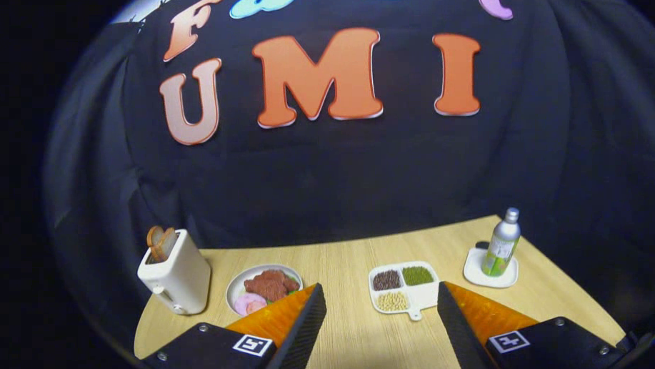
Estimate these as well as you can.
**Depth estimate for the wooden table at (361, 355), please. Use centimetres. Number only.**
29.8

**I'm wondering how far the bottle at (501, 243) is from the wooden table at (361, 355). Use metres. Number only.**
0.361

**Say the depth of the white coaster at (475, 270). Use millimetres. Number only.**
415

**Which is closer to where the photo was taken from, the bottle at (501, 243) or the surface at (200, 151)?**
bottle at (501, 243)

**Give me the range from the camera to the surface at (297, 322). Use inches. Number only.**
3.8

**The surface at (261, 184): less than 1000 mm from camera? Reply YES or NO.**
YES

